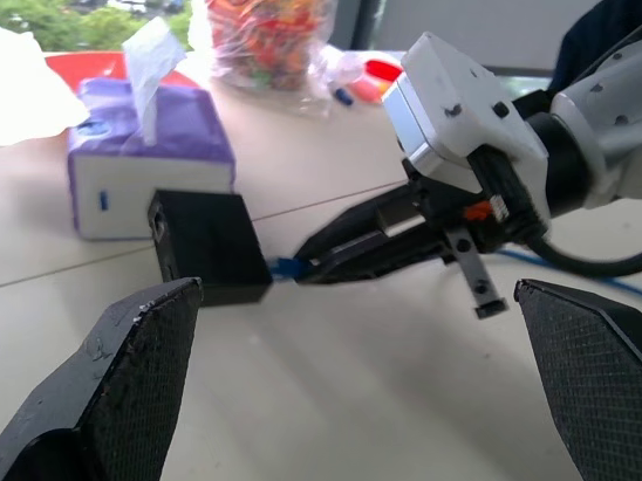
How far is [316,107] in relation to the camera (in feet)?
1.631

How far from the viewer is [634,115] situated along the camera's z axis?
190 mm

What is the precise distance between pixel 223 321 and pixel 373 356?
0.080 metres

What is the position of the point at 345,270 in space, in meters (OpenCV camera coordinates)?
(0.012, 0.016, 0.232)

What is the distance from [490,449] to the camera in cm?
21.2

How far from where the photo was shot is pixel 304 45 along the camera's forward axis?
504 millimetres

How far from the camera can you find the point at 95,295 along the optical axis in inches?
9.33

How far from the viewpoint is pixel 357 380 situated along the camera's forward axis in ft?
0.746

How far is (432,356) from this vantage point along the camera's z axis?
0.825ft

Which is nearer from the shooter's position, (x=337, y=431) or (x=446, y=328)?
(x=337, y=431)

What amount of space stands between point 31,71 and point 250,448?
0.311 meters

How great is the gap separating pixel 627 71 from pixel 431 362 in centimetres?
16.2

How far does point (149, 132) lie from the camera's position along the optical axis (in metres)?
0.257

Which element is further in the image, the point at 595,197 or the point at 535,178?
the point at 595,197

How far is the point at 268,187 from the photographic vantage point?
1.174ft

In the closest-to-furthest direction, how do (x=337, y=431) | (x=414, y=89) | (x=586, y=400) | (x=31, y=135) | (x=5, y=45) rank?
(x=586, y=400), (x=414, y=89), (x=337, y=431), (x=31, y=135), (x=5, y=45)

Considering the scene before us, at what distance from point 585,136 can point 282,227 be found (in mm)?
187

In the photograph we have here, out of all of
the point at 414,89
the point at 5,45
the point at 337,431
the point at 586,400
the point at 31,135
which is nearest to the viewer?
the point at 586,400

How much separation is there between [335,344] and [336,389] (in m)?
0.027

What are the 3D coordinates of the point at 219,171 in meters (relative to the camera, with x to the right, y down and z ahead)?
(-0.059, -0.039, 0.268)

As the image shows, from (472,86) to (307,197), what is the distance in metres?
0.205

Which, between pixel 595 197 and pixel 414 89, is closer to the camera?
pixel 414 89

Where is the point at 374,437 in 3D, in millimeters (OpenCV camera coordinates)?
(24, 90, 205)
